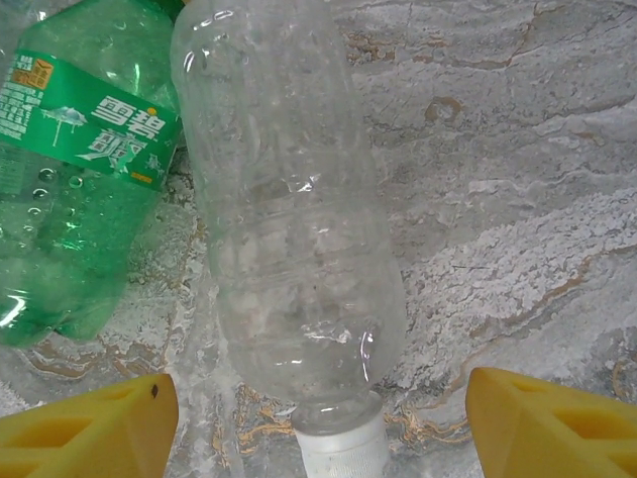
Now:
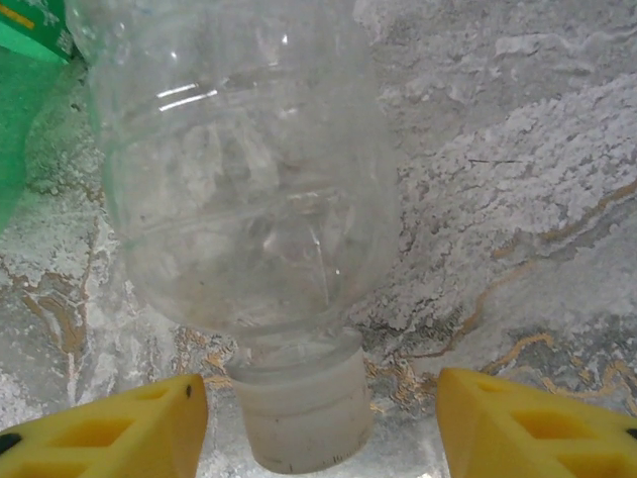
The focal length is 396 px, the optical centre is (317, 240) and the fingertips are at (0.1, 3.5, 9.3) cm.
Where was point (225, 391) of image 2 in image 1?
[275, 435]
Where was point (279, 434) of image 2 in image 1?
[330, 467]
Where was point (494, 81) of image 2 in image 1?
[468, 211]
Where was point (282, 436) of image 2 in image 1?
[333, 469]
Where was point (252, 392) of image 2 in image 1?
[312, 439]
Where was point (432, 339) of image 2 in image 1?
[429, 395]
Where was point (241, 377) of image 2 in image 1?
[304, 429]
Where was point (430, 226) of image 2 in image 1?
[426, 313]
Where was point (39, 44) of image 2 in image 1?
[152, 190]
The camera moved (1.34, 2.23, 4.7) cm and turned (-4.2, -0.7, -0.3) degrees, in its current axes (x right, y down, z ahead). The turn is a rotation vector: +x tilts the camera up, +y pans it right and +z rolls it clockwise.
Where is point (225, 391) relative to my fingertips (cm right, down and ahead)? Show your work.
Match in image 1: (275, 435)
Lens distortion: small
With the camera's turn undone = (275, 435) rotated by (4.2, 0.7, 0.3) degrees = (280, 400)
Parallax in x = 280 − 225 = 55 px
Pixels from centre = 280 − 317 = -37 px
Depth = (focal length × move right − pixels from centre × move ahead) ÷ parallax = (396 × 1.34 − (-37) × 4.7) ÷ 55 = (530.64 − (-173.9)) ÷ 55 = 704.54 ÷ 55 = 12.8 cm
Right of the camera = (x − centre x) × depth ÷ focal length = (225 − 317) × 12.8 ÷ 396 = -3.0 cm
Down from the camera = (y − centre y) × depth ÷ focal length = (391 − 240) × 12.8 ÷ 396 = 4.9 cm
From the fingertips = (right, down, depth) − fingertips = (-3.0, 4.9, 12.8) − (0.1, 3.5, 9.3) = (-3.1, 1.4, 3.5) cm
Would closing now pinch that exact spot? no
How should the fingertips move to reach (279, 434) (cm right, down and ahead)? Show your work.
Match in image 1: (330, 467)
Lens distortion: small
With the camera's turn undone = (330, 467) rotated by (4.2, 0.7, 0.3) degrees = (333, 430)
Parallax in x = 333 − 279 = 54 px
Pixels from centre = 333 − 317 = 16 px
Depth = (focal length × move right − pixels from centre × move ahead) ÷ parallax = (396 × 1.34 − 16 × 4.7) ÷ 54 = (530.64 − 75.2) ÷ 54 = 455.44 ÷ 54 = 8.4 cm
Right of the camera = (x − centre x) × depth ÷ focal length = (279 − 317) × 8.4 ÷ 396 = -0.8 cm
Down from the camera = (y − centre y) × depth ÷ focal length = (434 − 240) × 8.4 ÷ 396 = 4.1 cm
From the fingertips = (right, down, depth) − fingertips = (-0.8, 4.1, 8.4) − (0.1, 3.5, 9.3) = (-0.9, 0.6, -0.9) cm
Would closing now pinch that exact spot? yes
